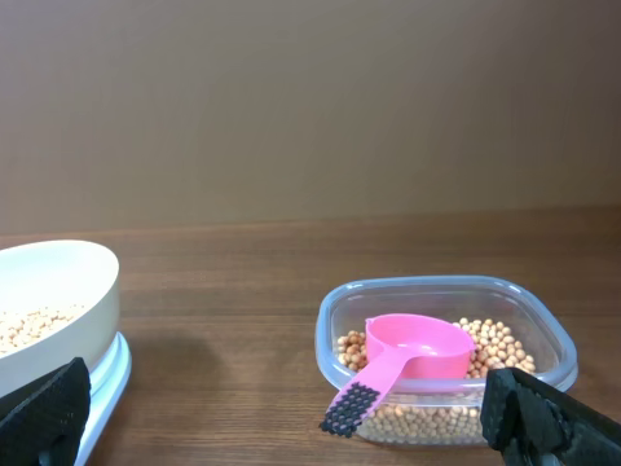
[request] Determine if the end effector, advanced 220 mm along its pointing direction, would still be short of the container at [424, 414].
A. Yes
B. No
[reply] B.
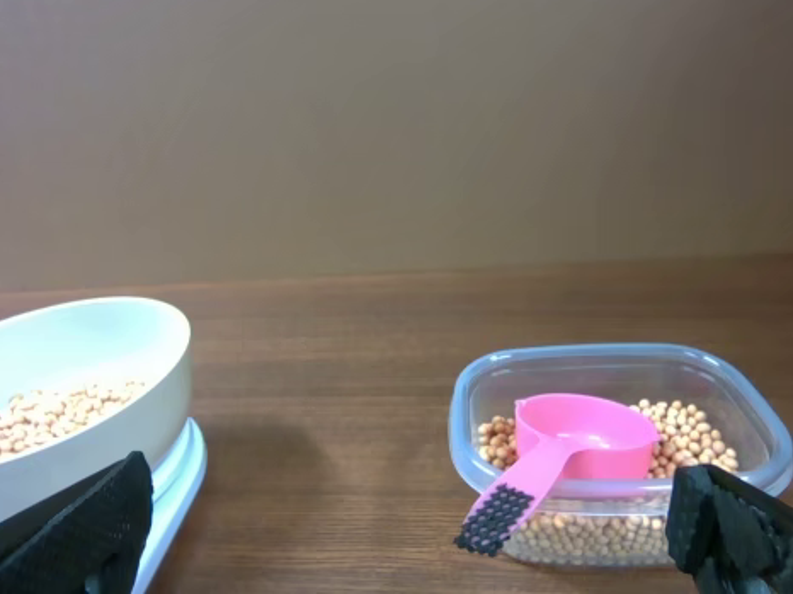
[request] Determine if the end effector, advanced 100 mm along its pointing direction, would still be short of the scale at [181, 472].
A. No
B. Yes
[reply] B.
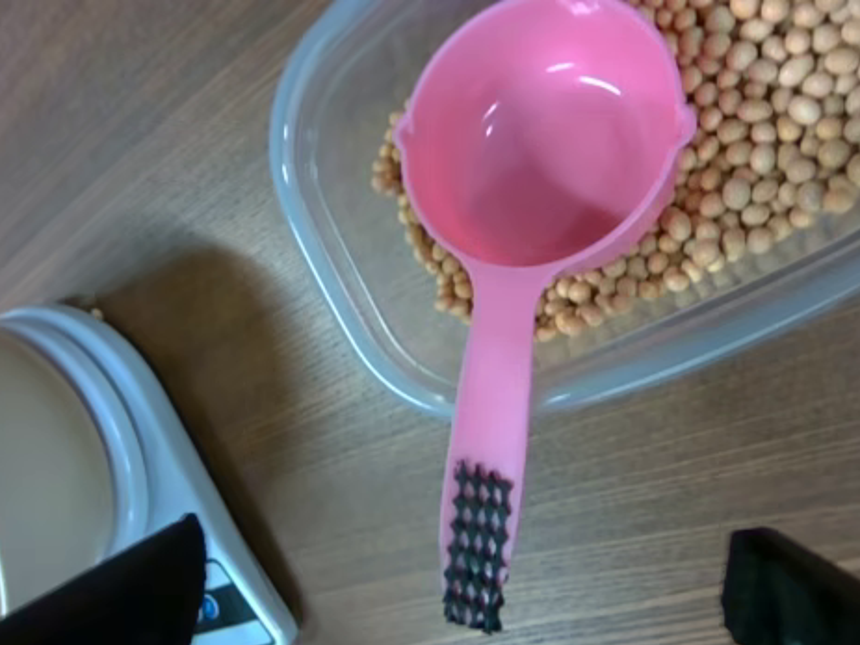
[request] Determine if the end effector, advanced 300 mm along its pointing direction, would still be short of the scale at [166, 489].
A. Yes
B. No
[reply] B.
